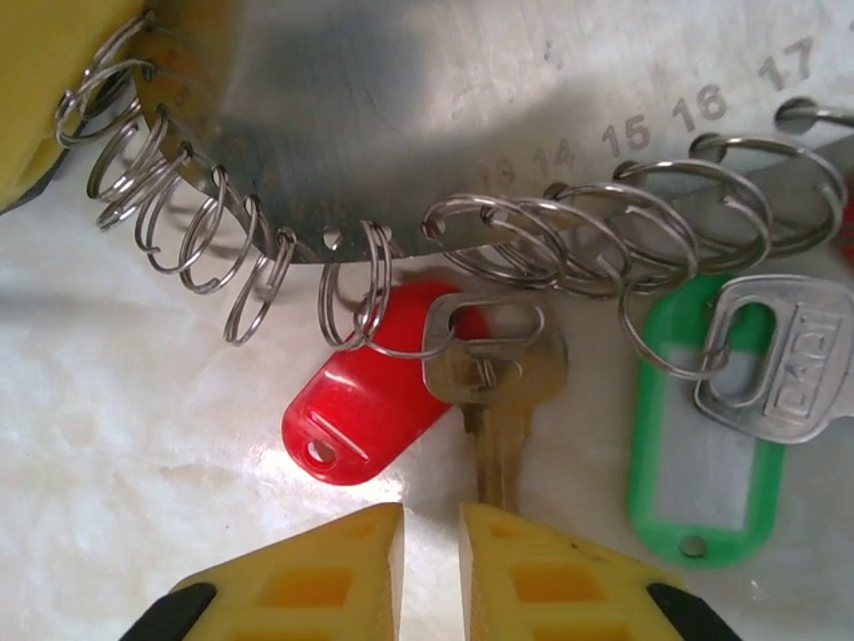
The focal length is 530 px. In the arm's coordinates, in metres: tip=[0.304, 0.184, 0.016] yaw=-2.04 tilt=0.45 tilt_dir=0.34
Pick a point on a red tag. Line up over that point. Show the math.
Red tag: pixel (366, 406)
Spot straight below the gripper: (445, 503)
Offset right in the image ≈ -0.013 m
Offset up in the image ≈ 0.021 m
Image right, in the arm's axes = (cos(yaw), sin(yaw)) = (cos(-2.04), sin(-2.04)) = (-0.452, -0.892)
Image up, in the arm's axes = (-sin(yaw), cos(yaw)) = (0.892, -0.452)
Move = offset right × image right + offset up × image up = -0.013 × (-0.452, -0.892) + 0.021 × (0.892, -0.452) = (0.025, 0.002) m
New position = tip + move = (0.304, 0.184) + (0.025, 0.002) = (0.329, 0.186) m
Length of the move = √(0.025² + 0.002²) = 0.025 m
Lined up before the move (within 0.02 m)? 0.025 ≥ 0.02, so no
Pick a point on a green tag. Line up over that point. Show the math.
Green tag: pixel (703, 486)
Spot straight below the gripper: (445, 503)
Offset right in the image ≈ 0.044 m
Offset up in the image ≈ 0.012 m
Image right, in the arm's axes = (cos(yaw), sin(yaw)) = (cos(-2.04), sin(-2.04)) = (-0.452, -0.892)
Image up, in the arm's axes = (-sin(yaw), cos(yaw)) = (0.892, -0.452)
Move = offset right × image right + offset up × image up = 0.044 × (-0.452, -0.892) + 0.012 × (0.892, -0.452) = (-0.009, -0.045) m
New position = tip + move = (0.304, 0.184) + (-0.009, -0.045) = (0.295, 0.139) m
Length of the move = √((-0.009)² + (-0.045)²) = 0.046 m
Lined up before the move (within 0.02 m)? 0.046 ≥ 0.02, so no
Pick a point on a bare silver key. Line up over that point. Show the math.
Bare silver key: pixel (802, 390)
Spot straight below the gripper: (445, 503)
Offset right in the image ≈ 0.057 m
Offset up in the image ≈ 0.028 m
Image right, in the arm's axes = (cos(yaw), sin(yaw)) = (cos(-2.04), sin(-2.04)) = (-0.452, -0.892)
Image up, in the arm's axes = (-sin(yaw), cos(yaw)) = (0.892, -0.452)
Move = offset right × image right + offset up × image up = 0.057 × (-0.452, -0.892) + 0.028 × (0.892, -0.452) = (-0.001, -0.064) m
New position = tip + move = (0.304, 0.184) + (-0.001, -0.064) = (0.303, 0.120) m
Length of the move = √((-0.001)² + (-0.064)²) = 0.064 m
Lined up before the move (within 0.02 m)? 0.064 ≥ 0.02, so no
